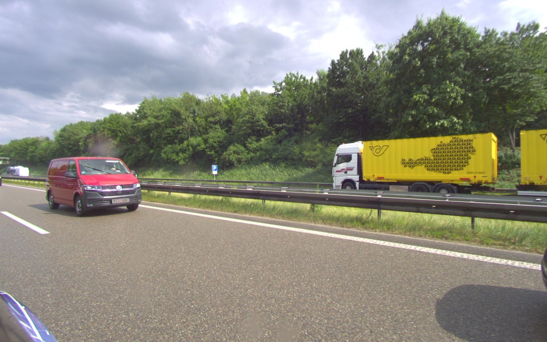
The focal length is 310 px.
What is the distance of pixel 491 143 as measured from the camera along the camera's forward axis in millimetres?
16805

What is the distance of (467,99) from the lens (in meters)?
26.4

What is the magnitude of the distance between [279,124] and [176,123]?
89.0 ft

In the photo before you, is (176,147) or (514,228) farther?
(176,147)

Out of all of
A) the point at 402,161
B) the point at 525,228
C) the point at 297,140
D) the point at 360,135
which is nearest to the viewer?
the point at 525,228

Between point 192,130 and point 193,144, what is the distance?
34.9ft

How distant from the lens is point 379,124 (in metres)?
40.1

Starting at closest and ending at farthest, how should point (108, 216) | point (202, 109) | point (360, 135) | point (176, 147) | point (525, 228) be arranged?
point (525, 228) < point (108, 216) < point (360, 135) < point (176, 147) < point (202, 109)

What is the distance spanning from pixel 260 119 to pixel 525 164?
38.5 m

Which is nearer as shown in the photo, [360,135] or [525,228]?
[525,228]

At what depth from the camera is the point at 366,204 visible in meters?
7.59

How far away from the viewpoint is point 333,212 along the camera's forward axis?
877cm

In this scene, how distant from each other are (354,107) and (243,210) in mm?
33881

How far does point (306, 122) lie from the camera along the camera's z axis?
52.3 meters

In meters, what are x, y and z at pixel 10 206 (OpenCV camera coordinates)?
(-11.10, 1.47, 12.94)

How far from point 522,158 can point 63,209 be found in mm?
20961

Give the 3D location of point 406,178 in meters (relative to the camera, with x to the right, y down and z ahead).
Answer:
(8.47, 0.46, 19.67)

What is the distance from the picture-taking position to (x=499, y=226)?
636cm

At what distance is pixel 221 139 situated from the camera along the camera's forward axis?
2145 inches

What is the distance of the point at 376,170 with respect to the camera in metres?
21.0

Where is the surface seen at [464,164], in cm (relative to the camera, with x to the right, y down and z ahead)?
(1090, -36, 1764)

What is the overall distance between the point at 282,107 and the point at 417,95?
26166mm

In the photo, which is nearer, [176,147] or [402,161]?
[402,161]
